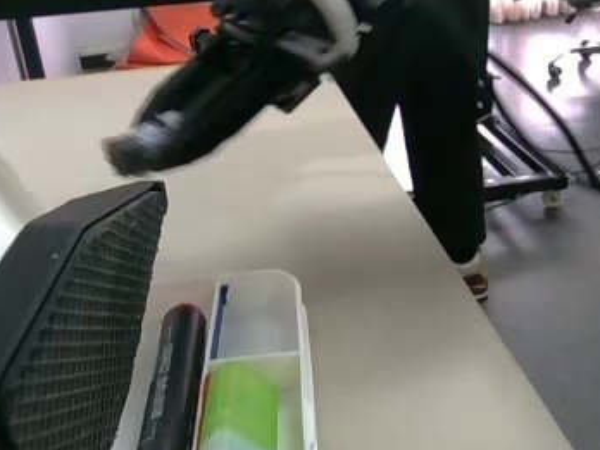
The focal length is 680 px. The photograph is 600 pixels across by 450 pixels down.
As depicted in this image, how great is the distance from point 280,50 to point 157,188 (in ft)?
0.695

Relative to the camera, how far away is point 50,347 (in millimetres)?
67

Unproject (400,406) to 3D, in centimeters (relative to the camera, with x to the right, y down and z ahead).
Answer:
(3.9, 6.9, 26.5)

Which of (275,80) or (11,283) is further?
(275,80)

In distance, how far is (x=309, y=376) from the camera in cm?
27.0

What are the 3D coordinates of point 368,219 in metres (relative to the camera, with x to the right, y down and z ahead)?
(0.040, -0.003, 0.395)

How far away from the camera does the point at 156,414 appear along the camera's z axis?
251mm

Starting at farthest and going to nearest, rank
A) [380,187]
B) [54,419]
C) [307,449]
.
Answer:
[380,187], [307,449], [54,419]

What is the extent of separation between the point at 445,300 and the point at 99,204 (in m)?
0.254

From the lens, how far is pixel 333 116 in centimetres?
56.2

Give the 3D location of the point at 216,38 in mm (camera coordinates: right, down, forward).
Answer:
(-37, -84, 304)

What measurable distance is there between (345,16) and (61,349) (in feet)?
0.851

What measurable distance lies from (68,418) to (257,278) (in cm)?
24.4

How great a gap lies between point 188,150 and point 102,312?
23.3cm

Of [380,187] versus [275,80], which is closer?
[275,80]

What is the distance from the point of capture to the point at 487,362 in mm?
284

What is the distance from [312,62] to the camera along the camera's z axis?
1.022 feet

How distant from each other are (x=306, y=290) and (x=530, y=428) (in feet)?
0.409

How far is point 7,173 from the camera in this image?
0.297 m

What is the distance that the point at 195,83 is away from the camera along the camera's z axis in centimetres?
30.4

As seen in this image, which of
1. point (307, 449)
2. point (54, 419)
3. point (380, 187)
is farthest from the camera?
point (380, 187)

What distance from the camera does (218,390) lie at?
0.837ft

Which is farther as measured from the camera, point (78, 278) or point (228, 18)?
point (228, 18)
